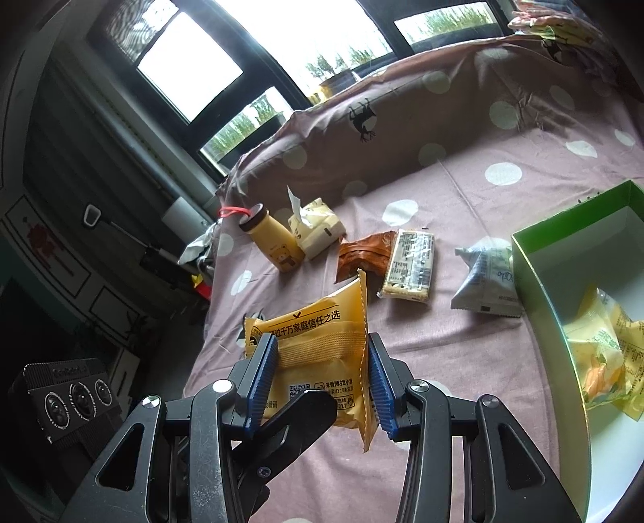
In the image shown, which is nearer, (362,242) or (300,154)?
(362,242)

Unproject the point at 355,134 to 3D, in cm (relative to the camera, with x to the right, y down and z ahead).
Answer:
(8.2, -32.1, 50.1)

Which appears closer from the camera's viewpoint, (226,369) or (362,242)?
(362,242)

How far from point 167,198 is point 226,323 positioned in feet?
3.43

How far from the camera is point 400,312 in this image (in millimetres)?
283

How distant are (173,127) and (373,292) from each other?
4.728 ft

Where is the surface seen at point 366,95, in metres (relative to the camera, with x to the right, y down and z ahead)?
(0.110, -0.427, 0.470)

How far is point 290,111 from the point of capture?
106.9 centimetres

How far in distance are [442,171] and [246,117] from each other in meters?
1.15

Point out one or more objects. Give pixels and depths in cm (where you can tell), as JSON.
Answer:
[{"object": "green box", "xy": [580, 258]}, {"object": "grey bag", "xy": [487, 282], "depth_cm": 19.9}, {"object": "clear cracker pack", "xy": [411, 266]}]

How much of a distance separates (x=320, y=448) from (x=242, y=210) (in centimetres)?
40.0

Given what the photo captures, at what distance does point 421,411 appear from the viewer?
0.216ft

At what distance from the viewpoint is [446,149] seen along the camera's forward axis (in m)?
0.43

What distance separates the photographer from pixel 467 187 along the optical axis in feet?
1.10

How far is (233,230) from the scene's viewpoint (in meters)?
0.69

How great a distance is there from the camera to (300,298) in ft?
1.37

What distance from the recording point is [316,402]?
0.08m

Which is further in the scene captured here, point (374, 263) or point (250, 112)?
point (250, 112)
